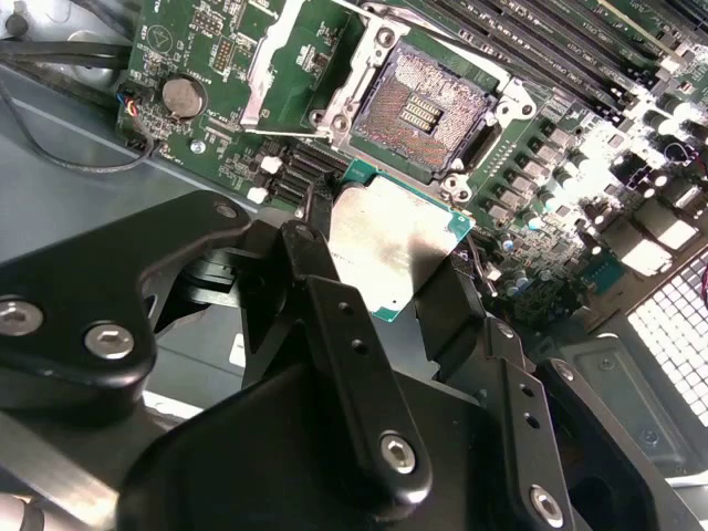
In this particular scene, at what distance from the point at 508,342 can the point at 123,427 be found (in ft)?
0.316

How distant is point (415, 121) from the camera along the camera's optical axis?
0.752 feet

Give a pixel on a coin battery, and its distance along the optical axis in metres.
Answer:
(183, 99), 0.223 metres

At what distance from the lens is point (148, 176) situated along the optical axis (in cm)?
23.5

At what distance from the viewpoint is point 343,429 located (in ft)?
0.216

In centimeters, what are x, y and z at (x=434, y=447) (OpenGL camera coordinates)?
(1.5, -3.3, -7.9)

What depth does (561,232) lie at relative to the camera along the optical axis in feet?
0.885

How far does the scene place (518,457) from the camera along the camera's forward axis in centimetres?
7.6

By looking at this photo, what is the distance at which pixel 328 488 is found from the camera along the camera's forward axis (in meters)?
0.063

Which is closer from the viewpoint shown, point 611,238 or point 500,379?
point 500,379

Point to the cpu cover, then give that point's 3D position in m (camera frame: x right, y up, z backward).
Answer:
(304, 61), at (-0.024, 0.100, -0.217)

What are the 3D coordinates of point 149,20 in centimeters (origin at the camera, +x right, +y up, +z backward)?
(-9.7, 11.7, -20.8)

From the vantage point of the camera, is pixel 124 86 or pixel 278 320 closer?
pixel 278 320

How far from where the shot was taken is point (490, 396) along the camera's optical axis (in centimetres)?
9.7

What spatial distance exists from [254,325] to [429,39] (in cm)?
16.7

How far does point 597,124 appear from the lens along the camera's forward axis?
0.230m

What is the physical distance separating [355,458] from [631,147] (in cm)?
25.0

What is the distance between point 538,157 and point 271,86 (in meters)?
0.148

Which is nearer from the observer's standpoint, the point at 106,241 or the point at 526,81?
the point at 106,241
